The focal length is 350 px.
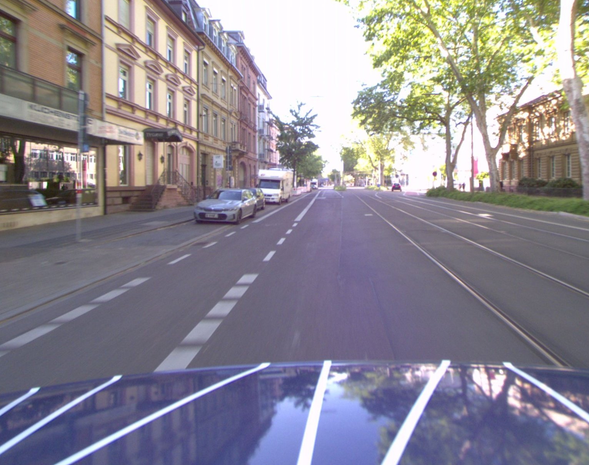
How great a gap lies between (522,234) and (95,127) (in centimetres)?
1500

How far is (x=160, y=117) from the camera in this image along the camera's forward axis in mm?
20813

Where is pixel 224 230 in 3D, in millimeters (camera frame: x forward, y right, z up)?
(13663, -2588, 144)

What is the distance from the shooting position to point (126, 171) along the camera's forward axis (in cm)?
1867

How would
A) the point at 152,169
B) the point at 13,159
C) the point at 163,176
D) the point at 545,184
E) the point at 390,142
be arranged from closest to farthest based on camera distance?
the point at 13,159 < the point at 163,176 < the point at 152,169 < the point at 545,184 < the point at 390,142

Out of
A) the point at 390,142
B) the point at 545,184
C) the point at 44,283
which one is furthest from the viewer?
the point at 390,142

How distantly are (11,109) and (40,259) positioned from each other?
14.9 feet

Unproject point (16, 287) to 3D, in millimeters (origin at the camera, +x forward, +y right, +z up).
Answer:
(6505, -4583, -844)

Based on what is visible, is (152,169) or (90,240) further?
(152,169)

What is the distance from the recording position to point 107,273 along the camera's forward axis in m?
7.44

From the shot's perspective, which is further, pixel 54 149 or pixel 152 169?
pixel 152 169

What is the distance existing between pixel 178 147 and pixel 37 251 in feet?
51.4

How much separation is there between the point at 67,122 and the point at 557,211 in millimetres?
20161

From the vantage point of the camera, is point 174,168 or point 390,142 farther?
point 390,142

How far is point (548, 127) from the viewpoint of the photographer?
3336 cm

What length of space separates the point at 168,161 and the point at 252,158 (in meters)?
20.6

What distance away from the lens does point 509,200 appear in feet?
68.0

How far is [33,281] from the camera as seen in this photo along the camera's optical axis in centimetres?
687

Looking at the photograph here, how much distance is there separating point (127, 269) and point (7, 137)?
7.79m

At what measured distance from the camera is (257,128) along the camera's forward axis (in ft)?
150

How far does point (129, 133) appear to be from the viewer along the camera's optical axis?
1508 cm

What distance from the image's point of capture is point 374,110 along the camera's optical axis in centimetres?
3531

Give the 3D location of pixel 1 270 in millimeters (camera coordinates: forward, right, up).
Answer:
(7460, -5556, -657)
